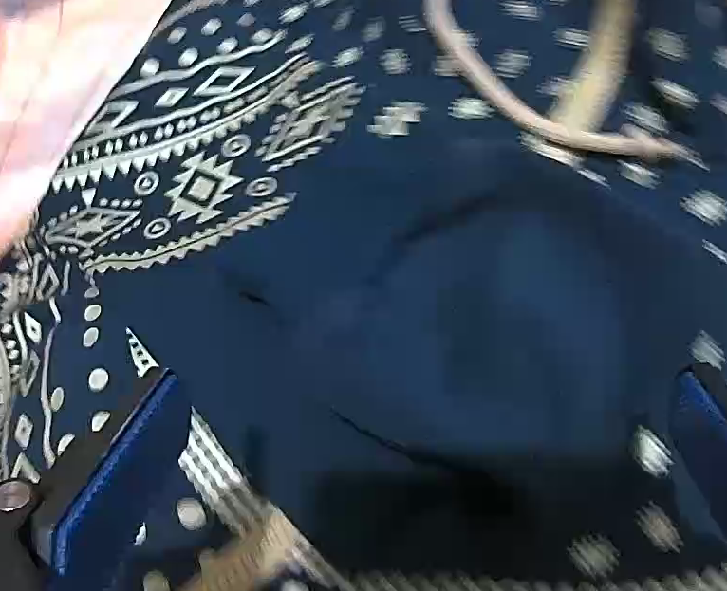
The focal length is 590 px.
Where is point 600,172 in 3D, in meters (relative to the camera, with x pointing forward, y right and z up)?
(0.192, 0.084, 0.043)

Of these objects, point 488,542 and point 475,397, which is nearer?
point 488,542

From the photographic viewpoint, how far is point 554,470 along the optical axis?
6.14 inches

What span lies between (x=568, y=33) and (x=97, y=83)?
0.249 meters

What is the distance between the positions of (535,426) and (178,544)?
11.0cm

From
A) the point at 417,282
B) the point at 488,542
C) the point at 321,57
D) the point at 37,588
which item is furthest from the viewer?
the point at 321,57

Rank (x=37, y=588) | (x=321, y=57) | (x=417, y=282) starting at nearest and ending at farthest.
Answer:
(x=37, y=588)
(x=417, y=282)
(x=321, y=57)

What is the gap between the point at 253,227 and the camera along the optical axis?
8.74 inches

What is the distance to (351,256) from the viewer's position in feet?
0.673

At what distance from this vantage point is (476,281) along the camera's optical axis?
188 millimetres

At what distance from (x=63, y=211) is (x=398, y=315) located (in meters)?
0.166

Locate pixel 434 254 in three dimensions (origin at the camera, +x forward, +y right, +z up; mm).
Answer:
(197, 24, 14)

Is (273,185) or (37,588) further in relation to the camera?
(273,185)

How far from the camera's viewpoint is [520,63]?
0.208 m

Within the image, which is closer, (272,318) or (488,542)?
(488,542)

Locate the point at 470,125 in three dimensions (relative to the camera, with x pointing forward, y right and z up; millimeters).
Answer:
(210, 40, 64)

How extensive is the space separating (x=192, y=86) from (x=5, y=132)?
12.8 centimetres

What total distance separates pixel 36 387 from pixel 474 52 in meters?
0.214

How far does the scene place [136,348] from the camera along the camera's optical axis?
0.195 m

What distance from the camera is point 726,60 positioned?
0.167 m

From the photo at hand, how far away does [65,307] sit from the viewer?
0.730ft

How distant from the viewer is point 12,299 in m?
0.245

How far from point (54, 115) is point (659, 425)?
1.063 feet
